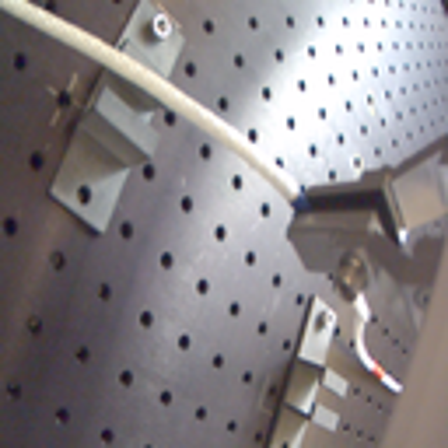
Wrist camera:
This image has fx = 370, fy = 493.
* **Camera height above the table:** 167 mm
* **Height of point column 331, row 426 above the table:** 29 mm
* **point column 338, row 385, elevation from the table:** 28 mm
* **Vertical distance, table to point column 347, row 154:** 0 mm
